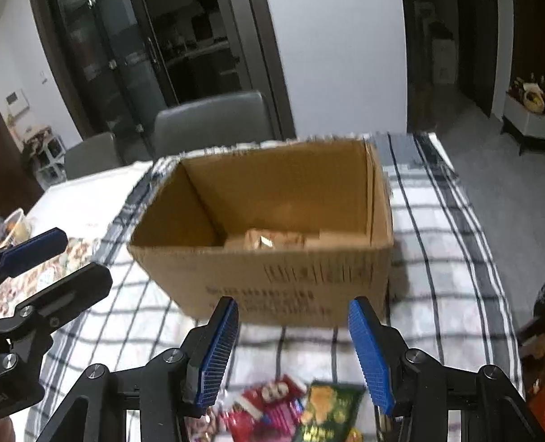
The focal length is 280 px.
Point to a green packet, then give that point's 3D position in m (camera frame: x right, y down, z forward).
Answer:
[325, 417], at (0.045, 0.180, 0.203)

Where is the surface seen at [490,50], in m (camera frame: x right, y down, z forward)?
(1.926, -1.596, 1.553)

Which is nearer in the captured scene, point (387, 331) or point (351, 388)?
point (387, 331)

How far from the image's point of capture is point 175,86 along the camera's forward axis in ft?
9.552

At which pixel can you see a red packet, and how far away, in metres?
(262, 415), 0.213 metres

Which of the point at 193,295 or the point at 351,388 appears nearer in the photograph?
the point at 351,388

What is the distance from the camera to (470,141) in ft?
5.513

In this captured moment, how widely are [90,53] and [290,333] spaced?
6.685 feet

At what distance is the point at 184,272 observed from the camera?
239mm

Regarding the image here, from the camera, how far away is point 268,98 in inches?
55.76

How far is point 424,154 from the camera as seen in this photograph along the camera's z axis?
48.1 centimetres

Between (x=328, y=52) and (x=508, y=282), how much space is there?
1360mm

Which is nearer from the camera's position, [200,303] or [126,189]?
[200,303]

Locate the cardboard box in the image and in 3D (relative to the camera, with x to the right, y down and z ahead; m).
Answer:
[290, 274], at (0.013, 0.041, 0.211)

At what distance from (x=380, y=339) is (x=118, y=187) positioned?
77.9 cm

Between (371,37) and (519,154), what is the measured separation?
1.554 meters

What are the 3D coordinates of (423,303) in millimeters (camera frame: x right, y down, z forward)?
(175, 97, 279)

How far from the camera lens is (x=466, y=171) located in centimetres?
146.1

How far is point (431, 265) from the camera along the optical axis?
31.1 centimetres

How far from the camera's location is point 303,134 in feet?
4.730

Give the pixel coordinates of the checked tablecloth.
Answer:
(438, 234)
